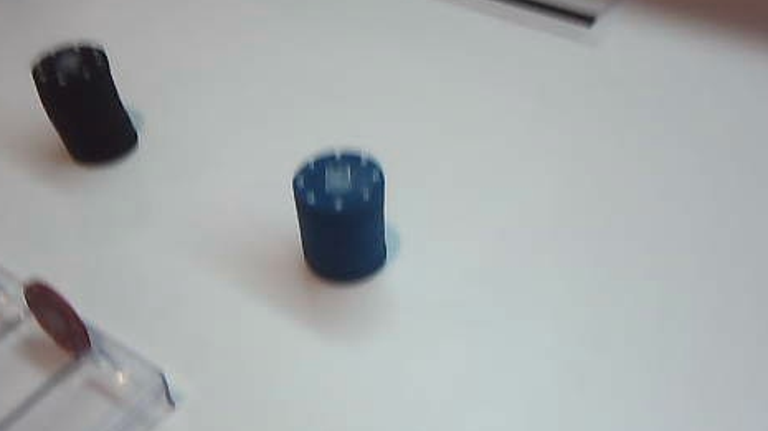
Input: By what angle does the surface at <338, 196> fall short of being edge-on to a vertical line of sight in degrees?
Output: 87
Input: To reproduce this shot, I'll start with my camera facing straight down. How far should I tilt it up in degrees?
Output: 46
